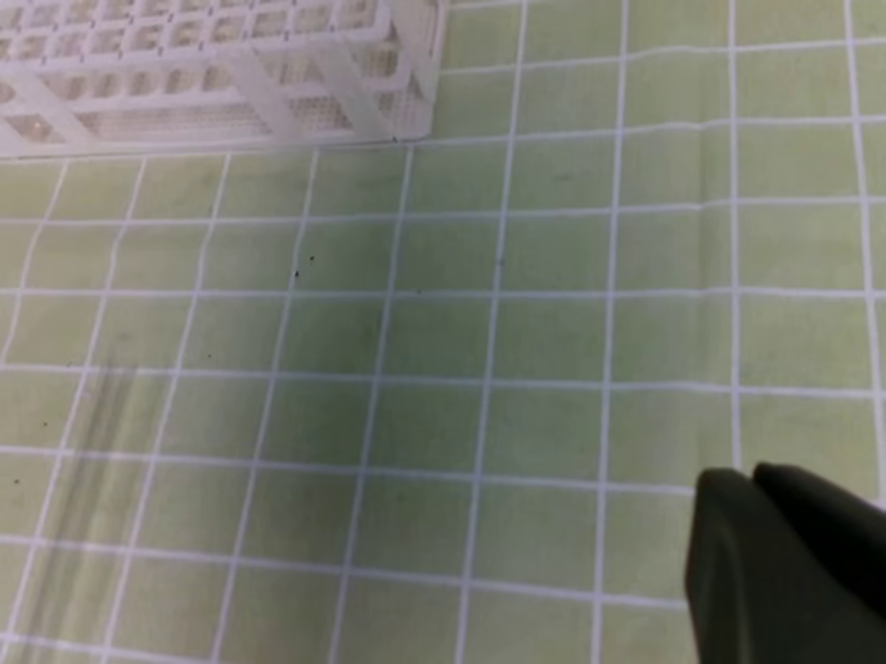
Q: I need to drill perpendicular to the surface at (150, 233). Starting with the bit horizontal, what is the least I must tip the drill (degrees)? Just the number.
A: 90
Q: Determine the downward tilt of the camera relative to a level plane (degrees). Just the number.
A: 63
